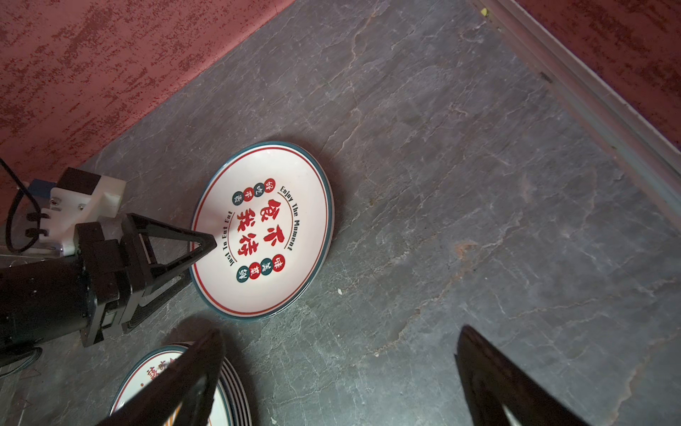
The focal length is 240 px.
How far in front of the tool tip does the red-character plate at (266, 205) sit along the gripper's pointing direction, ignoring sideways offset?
Roughly 211mm.
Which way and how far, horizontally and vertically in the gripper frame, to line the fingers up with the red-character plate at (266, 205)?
Left: 85mm / down: 47mm.
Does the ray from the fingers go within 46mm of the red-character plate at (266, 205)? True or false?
False.
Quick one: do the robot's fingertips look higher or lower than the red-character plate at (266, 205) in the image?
Lower.
